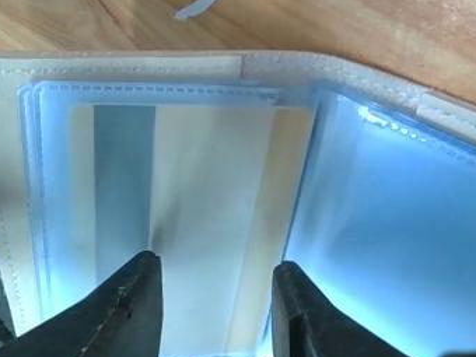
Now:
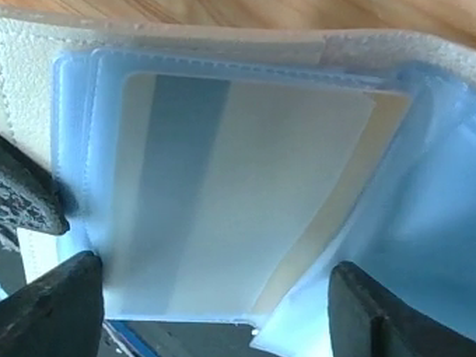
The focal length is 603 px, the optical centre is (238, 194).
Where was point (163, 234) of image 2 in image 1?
moved
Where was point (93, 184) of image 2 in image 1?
moved
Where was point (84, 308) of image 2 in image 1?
on the gripper
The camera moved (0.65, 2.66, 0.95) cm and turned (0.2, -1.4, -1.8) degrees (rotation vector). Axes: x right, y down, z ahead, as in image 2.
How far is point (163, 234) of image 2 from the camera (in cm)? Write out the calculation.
Same point in image 1: it moved, so can't triangulate
Depth ≈ 13.7 cm
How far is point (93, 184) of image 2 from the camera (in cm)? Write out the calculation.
Same point in image 1: it moved, so can't triangulate
Depth ≈ 12.6 cm
